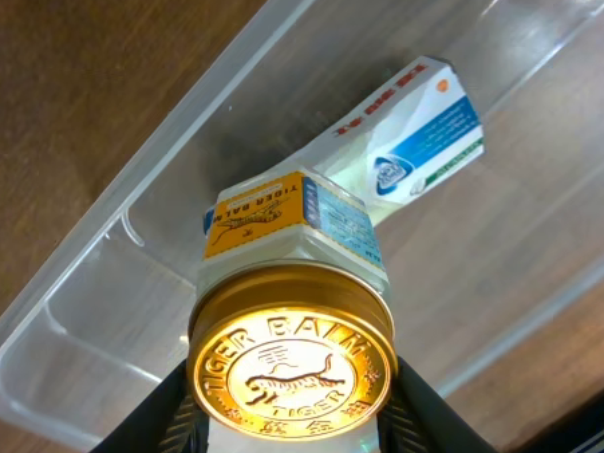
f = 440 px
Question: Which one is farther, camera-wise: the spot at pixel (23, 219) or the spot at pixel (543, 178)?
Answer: The spot at pixel (543, 178) is the farther one.

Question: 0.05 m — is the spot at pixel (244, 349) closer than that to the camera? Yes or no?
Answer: no

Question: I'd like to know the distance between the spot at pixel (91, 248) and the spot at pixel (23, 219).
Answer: Roughly 0.033 m.

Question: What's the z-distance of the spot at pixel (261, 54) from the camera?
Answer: Maybe 0.186 m.

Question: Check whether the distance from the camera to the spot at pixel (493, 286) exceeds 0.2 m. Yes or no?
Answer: yes

